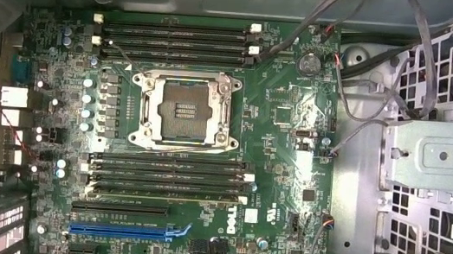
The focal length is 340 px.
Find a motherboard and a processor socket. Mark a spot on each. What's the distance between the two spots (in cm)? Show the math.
Motherboard: pixel (172, 139), depth: about 32.0 cm
Processor socket: pixel (186, 104), depth: about 32.0 cm
Difference in the image plane: about 3.5 cm
Depth difference = 32.0 - 32.0 = 0.0 cm
Total distance = sqrt(difference in the image plane^2 + depth difference^2) = sqrt(3.5^2 + 0.0^2) = 3.5 cm
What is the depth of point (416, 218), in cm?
29.5
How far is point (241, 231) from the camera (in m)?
0.322
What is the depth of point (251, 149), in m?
0.322
